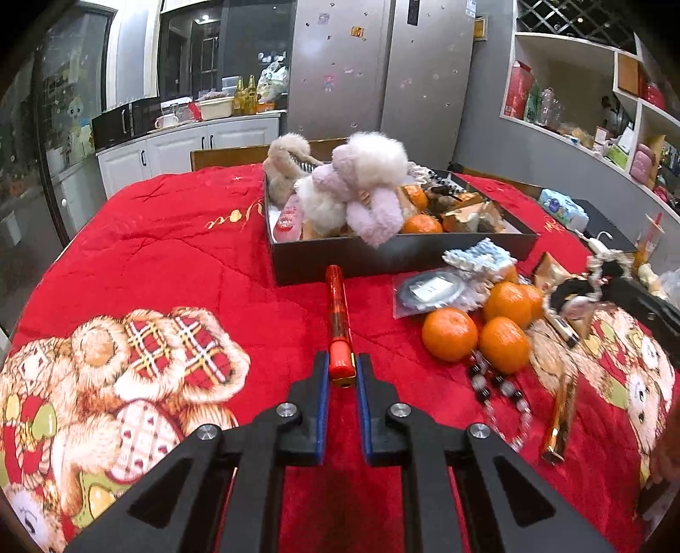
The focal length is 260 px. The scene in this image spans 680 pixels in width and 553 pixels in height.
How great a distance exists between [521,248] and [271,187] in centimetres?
30.6

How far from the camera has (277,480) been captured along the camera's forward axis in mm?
53

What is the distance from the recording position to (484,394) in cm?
14.0

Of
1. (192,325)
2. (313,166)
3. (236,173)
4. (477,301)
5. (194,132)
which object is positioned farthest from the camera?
(194,132)

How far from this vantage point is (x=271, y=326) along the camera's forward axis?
0.557ft

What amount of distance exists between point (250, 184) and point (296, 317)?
0.274 m

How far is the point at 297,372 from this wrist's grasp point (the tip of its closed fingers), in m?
0.032

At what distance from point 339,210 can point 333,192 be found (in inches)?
0.60

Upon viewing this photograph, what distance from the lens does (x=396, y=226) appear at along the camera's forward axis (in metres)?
0.173

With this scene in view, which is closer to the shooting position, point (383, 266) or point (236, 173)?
point (383, 266)

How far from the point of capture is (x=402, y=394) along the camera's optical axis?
0.465ft

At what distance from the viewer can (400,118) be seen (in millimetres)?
1028

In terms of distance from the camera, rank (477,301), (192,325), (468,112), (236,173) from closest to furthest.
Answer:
(192,325)
(477,301)
(236,173)
(468,112)

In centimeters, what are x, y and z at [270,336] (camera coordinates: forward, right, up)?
(16.3, -4.5, -2.9)

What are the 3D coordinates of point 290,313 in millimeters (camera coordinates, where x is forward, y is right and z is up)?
(181, -35, -15)

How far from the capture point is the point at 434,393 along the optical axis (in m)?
0.143

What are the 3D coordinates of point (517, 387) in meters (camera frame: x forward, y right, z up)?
(0.143, 0.124, -0.068)

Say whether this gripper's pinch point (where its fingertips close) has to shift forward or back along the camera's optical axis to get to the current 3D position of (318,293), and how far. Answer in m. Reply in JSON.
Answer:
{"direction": "forward", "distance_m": 0.068}

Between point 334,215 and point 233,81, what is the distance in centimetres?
179.6

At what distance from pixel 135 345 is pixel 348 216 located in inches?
7.41

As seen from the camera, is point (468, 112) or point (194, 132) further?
point (194, 132)

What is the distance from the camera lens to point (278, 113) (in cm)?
123.7

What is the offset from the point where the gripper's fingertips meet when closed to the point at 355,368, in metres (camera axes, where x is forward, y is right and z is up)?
(-0.021, 0.007, 0.002)

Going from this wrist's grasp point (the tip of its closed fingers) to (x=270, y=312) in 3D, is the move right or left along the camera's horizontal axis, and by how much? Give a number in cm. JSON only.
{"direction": "left", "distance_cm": 4.9}

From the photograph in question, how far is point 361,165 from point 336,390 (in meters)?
0.151

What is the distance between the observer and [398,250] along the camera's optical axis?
0.207m

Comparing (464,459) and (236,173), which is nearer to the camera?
(464,459)
